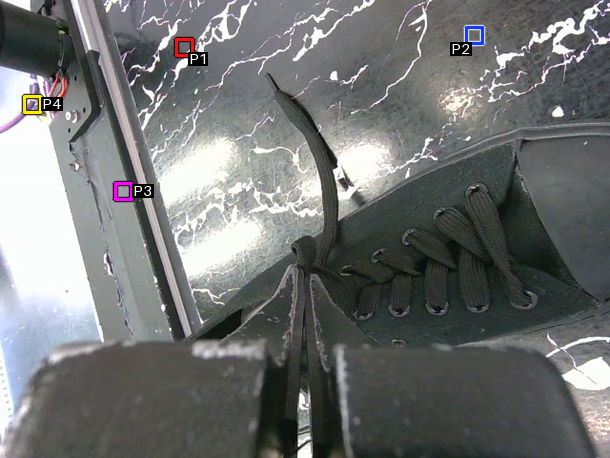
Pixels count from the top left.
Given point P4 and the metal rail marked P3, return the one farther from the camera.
point P4

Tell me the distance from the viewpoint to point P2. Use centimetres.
18.9 cm

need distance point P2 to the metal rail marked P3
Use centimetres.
33.5 cm

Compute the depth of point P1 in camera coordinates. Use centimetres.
31.5 cm

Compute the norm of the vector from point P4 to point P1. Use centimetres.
29.9 cm

